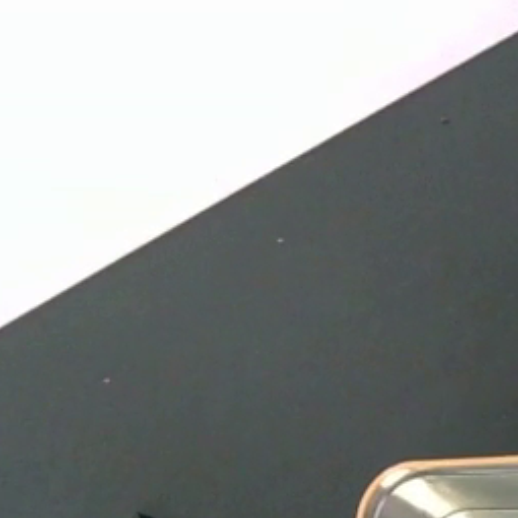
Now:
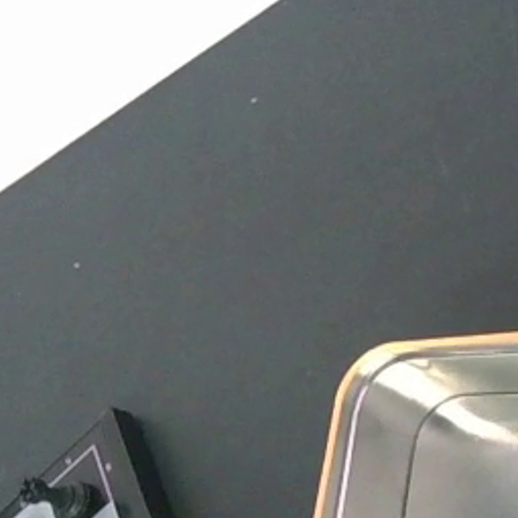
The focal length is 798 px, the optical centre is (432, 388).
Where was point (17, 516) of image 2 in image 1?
out of view
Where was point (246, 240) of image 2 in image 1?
[270, 365]
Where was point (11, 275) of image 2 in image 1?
[42, 387]
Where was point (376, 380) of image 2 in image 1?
[394, 493]
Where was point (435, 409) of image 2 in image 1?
out of view
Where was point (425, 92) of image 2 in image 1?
[435, 242]
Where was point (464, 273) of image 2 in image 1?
[468, 401]
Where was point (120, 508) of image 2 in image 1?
out of view
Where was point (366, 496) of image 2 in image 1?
out of view
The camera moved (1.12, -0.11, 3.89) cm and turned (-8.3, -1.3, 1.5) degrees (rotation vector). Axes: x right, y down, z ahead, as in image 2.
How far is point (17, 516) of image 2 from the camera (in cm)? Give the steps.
In image 1: out of view, so can't triangulate
Estimated depth: about 36.7 cm
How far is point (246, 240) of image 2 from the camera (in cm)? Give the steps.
In image 1: (270, 365)
Lens distortion: small
Corrected for the turn = (270, 365) rotated by (8.3, 1.3, -1.5) degrees = (285, 252)
Shift in x = 285 - 246 = 39 px
Pixels from centre = 285 - 432 = -147 px
Depth = (focal length * move right - pixels from centre * move ahead) / shift = (798 * 1.12 - (-147) * 3.89) / 39 = (893.76 - (-571.83)) / 39 = 1465.59 / 39 = 37.6 cm
